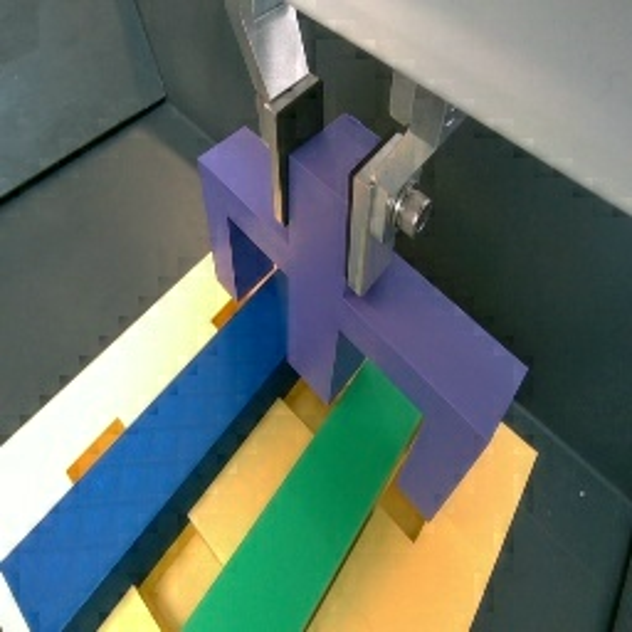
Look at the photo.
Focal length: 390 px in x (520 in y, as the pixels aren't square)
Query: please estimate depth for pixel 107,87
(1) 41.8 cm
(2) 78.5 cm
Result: (1) 41.8 cm
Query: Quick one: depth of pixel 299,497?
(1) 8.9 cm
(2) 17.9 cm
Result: (2) 17.9 cm
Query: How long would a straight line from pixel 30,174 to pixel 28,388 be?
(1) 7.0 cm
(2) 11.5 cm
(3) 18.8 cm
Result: (3) 18.8 cm
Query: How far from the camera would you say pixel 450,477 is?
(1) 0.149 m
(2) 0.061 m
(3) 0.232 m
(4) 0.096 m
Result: (1) 0.149 m
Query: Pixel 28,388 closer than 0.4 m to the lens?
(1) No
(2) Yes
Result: (2) Yes
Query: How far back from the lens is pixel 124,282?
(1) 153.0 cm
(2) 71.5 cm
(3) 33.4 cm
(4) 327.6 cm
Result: (3) 33.4 cm
